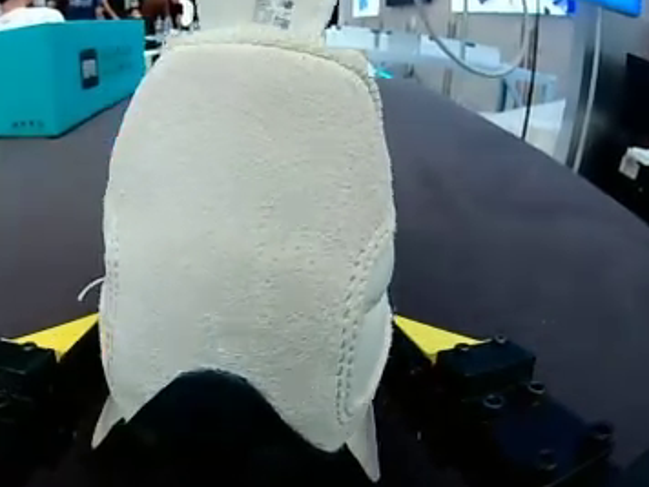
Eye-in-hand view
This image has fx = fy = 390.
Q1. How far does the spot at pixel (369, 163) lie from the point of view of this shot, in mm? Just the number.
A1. 68

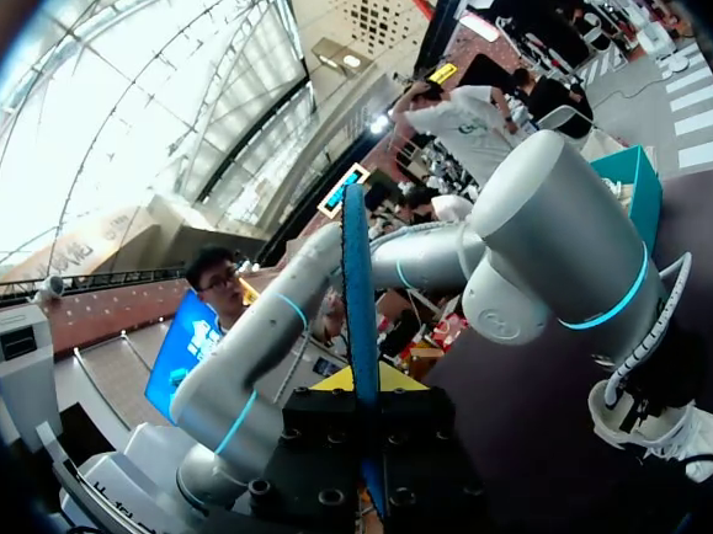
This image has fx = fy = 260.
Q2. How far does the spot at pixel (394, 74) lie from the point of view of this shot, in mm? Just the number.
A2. 5510

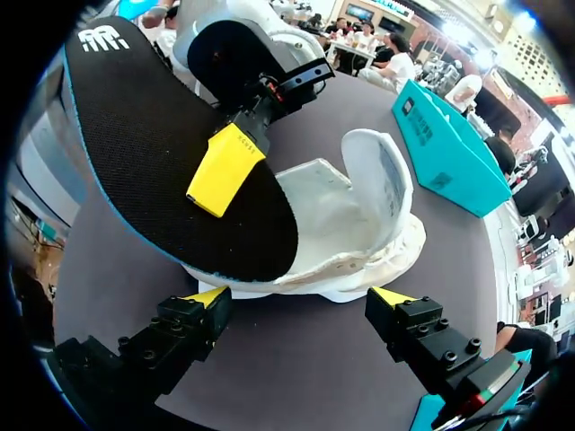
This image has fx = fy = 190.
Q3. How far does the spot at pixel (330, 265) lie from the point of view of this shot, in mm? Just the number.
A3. 109

